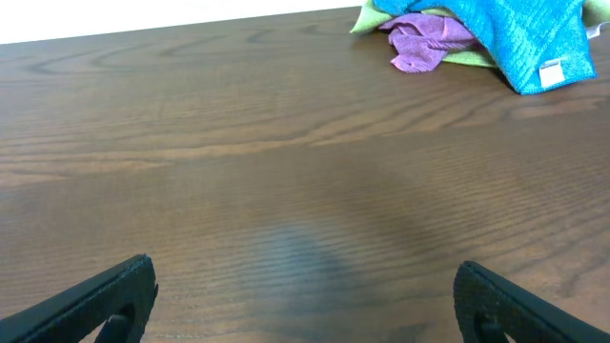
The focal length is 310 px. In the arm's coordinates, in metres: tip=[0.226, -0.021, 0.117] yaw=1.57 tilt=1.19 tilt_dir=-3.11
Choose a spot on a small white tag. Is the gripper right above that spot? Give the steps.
Small white tag: at (551, 70)
Spot straight below the gripper: below the image
Gap right in the image ≈ 0.276 m
Gap up in the image ≈ 0.283 m
Image right, in the arm's axes = (cos(yaw), sin(yaw)) = (cos(1.57), sin(1.57)) = (0.001, 1.000)
Image up, in the arm's axes = (-sin(yaw), cos(yaw)) = (-1.000, 0.001)
Move = gap right × image right + gap up × image up = 0.276 × (0.001, 1.000) + 0.283 × (-1.000, 0.001) = (-0.283, 0.276) m
Target = tip + move = (0.226, -0.021) + (-0.283, 0.276) = (-0.057, 0.255) m
Length of the move = √((-0.283)² + 0.276²) = 0.395 m
Lined up (within 0.02 m)? 0.395 ≥ 0.02, so no
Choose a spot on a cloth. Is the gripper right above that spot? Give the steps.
Cloth: at (426, 34)
Spot straight below the gripper: below the image
Gap right in the image ≈ 0.154 m
Gap up in the image ≈ 0.364 m
Image right, in the arm's axes = (cos(yaw), sin(yaw)) = (cos(1.57), sin(1.57)) = (0.001, 1.000)
Image up, in the arm's axes = (-sin(yaw), cos(yaw)) = (-1.000, 0.001)
Move = gap right × image right + gap up × image up = 0.154 × (0.001, 1.000) + 0.364 × (-1.000, 0.001) = (-0.364, 0.154) m
Target = tip + move = (0.226, -0.021) + (-0.364, 0.154) = (-0.138, 0.133) m
Length of the move = √((-0.364)² + 0.154²) = 0.395 m
Lined up (within 0.02 m)? 0.395 ≥ 0.02, so no
